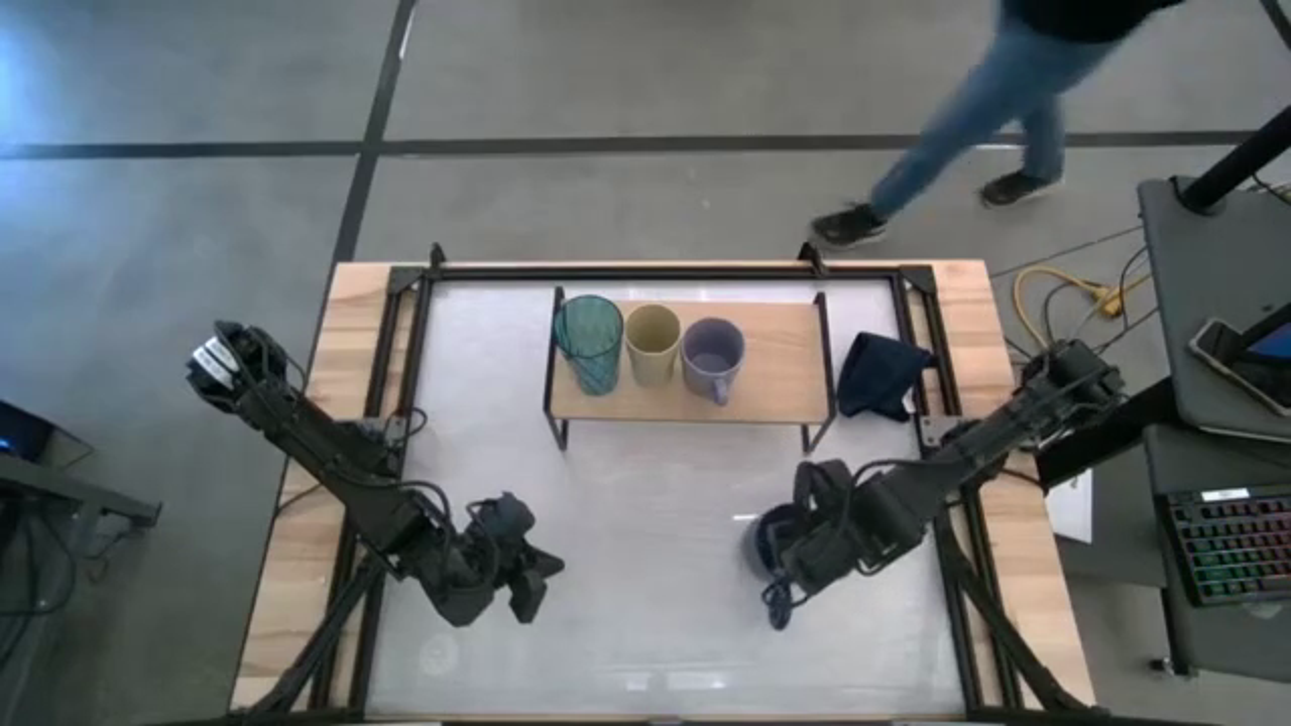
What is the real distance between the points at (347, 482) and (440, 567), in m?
0.137
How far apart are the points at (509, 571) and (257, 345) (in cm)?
38.7
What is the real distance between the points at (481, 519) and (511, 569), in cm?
10.5
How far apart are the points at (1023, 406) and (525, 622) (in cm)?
58.6
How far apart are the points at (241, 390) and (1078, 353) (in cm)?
90.4
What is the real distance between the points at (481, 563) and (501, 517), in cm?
5.8
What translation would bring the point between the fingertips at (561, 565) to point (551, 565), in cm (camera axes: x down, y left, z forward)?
-0.8, 1.0, -2.4
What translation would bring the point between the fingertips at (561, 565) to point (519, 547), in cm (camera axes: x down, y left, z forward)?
-3.4, 5.1, -3.4
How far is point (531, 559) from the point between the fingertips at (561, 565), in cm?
7.6
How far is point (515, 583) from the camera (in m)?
0.763
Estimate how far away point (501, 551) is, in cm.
77.4
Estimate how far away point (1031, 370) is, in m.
0.677
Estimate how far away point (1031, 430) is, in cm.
62.8
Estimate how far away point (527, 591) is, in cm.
74.0
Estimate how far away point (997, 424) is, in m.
0.639
